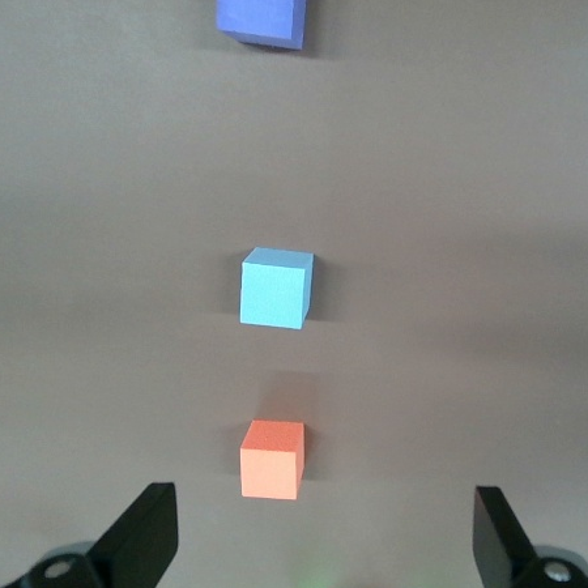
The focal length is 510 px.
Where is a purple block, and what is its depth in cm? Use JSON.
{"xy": [263, 18], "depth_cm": 39.3}
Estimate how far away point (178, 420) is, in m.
0.595
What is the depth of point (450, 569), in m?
0.666
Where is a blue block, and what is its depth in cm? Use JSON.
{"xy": [276, 289], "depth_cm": 46.7}
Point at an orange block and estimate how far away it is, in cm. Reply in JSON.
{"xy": [272, 457], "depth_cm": 54.0}
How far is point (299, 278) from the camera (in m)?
0.463
